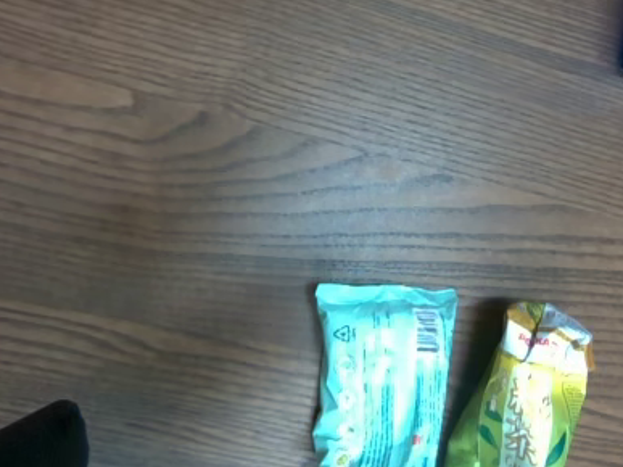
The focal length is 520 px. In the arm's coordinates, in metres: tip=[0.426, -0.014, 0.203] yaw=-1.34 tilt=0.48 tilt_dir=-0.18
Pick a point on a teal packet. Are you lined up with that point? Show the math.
Teal packet: at (387, 322)
Spot straight below the gripper: (276, 299)
Gap right in the picture ≈ 0.059 m
Gap up in the picture ≈ -0.011 m
Picture right, in the arm's axes = (cos(yaw), sin(yaw)) = (cos(-1.34), sin(-1.34)) = (0.229, -0.973)
Picture up, in the arm's axes = (-sin(yaw), cos(yaw)) = (0.973, 0.229)
Move = gap right · picture right + gap up · picture up = 0.059 · (0.229, -0.973) + (-0.011) · (0.973, 0.229) = (0.003, -0.060) m
Goal = tip + move = (0.426, -0.014) + (0.003, -0.060) = (0.429, -0.074) m
Distance to move = √(0.003² + (-0.060)²) = 0.060 m
Lined up (within 0.02 m)? 0.060 ≥ 0.02, so no
